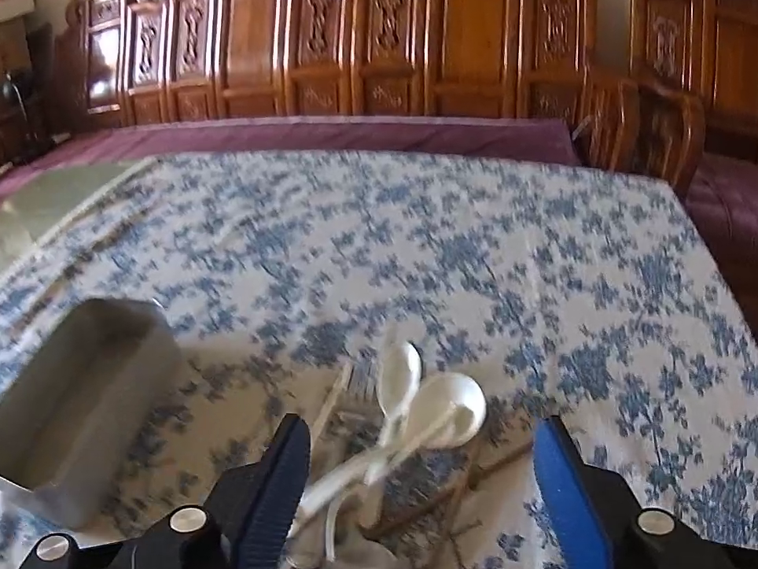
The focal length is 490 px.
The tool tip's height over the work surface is 181 millimetres.
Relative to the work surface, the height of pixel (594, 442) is 0 millimetres.
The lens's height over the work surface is 290 millimetres.
